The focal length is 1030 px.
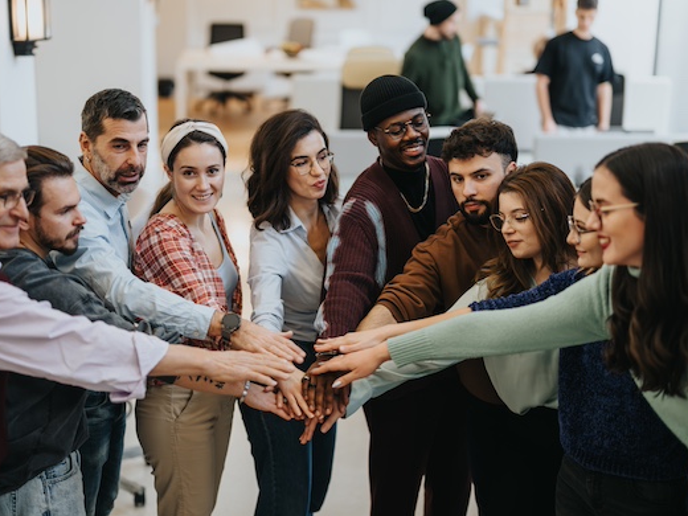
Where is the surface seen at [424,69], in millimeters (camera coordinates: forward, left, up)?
(7618, -587, 1384)

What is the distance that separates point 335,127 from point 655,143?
7.78m

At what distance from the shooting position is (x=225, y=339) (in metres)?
2.48

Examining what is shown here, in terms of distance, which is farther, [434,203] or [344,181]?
[344,181]

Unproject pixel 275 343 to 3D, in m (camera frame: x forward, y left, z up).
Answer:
(2.58, 0.17, -0.21)

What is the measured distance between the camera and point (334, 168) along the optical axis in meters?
2.95

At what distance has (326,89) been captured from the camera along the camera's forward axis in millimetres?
9511

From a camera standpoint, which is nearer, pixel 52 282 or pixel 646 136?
pixel 52 282

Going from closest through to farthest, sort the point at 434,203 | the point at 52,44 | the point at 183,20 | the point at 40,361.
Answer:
the point at 40,361, the point at 434,203, the point at 52,44, the point at 183,20

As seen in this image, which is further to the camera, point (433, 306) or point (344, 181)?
point (344, 181)

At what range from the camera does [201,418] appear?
8.35 ft

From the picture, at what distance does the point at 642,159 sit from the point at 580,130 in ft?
21.4

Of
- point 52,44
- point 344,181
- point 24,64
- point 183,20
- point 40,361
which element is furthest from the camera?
point 183,20

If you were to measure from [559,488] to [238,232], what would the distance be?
5771mm

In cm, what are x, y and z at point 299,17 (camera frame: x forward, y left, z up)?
(1509, 65, 350)

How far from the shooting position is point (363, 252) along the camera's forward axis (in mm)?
2641

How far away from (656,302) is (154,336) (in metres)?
1.00

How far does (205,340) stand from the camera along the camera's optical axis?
255cm

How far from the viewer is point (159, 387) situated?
2520 mm

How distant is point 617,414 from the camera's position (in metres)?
2.05

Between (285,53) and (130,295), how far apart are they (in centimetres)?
1073

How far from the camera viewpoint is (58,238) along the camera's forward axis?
7.33 feet

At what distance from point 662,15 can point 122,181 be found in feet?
32.3
